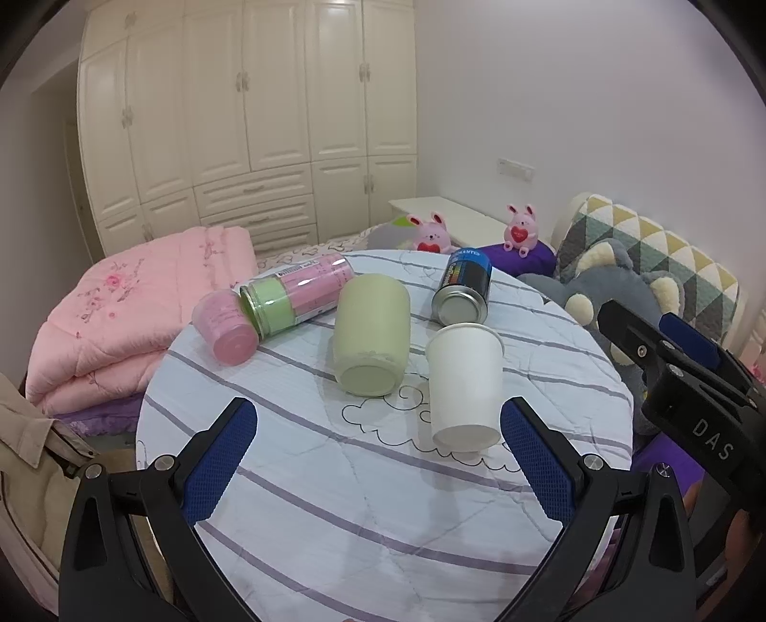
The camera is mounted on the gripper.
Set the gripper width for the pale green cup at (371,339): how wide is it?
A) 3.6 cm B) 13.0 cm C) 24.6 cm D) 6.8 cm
D)
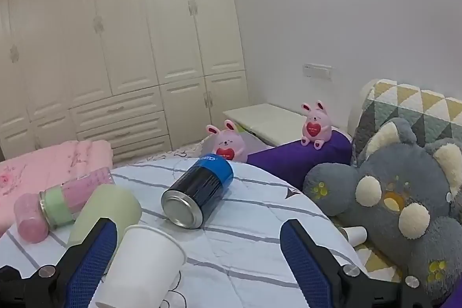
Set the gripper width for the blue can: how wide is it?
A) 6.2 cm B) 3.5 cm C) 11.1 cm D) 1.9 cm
A)
